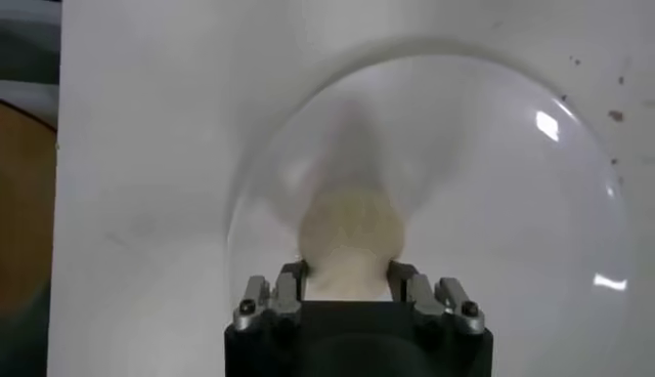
Question: If you stretched a string from the plate at (491, 183) straight to pixel (471, 151), how long would it be (mm)? Digits only.
Answer: 33

Question: Are the camera and the plate at (491, 183) separated by more than 100 millimetres?
Answer: Yes.

Question: Quick one: pixel (621, 191) nearer the lens than pixel (365, 80)?
Answer: No.

Question: From where this photo was taken, how far away is pixel (174, 191) (mm)? Digits only.
Answer: 256

Question: Measure how far pixel (365, 80) and pixel (174, 191) are from each other. (Unit: mm) Digits only.
Answer: 165

